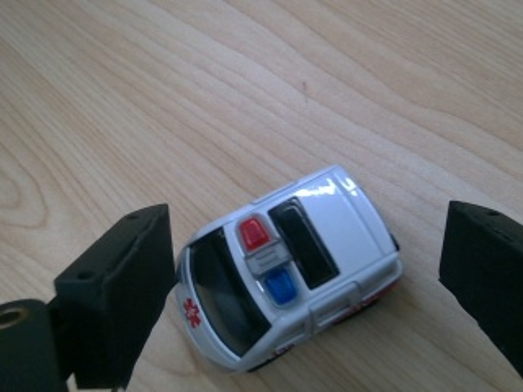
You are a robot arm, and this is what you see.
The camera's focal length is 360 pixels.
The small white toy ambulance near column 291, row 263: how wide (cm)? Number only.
3.8
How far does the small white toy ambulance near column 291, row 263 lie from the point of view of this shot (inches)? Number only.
3.5
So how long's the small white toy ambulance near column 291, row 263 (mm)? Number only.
56
